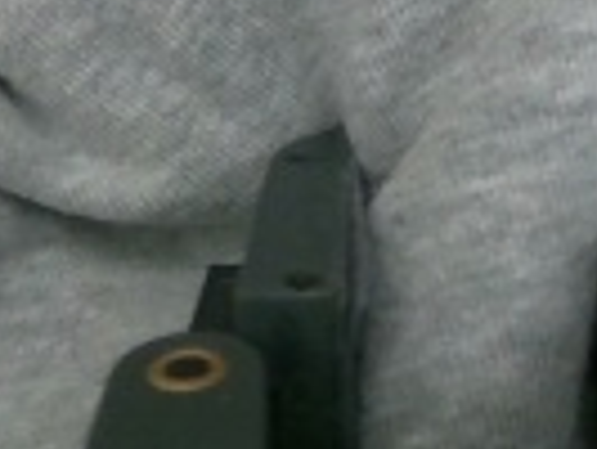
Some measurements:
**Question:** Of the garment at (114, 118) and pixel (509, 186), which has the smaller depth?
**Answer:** Pixel (509, 186).

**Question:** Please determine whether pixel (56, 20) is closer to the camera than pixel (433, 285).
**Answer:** Nope.

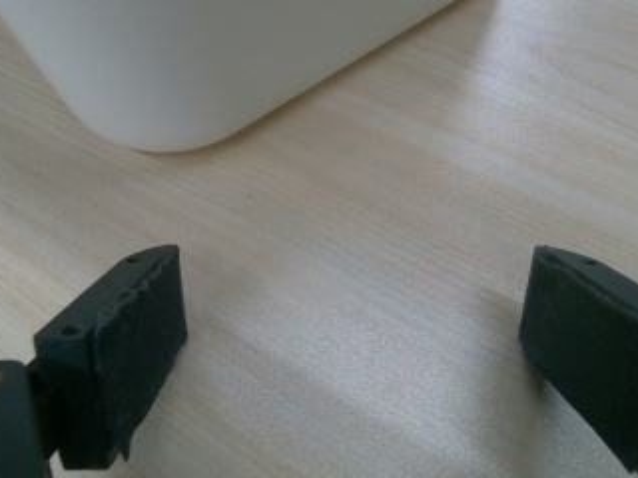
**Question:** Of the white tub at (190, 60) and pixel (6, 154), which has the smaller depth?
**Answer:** The white tub at (190, 60).

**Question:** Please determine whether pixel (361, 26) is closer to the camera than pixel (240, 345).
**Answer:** Nope.

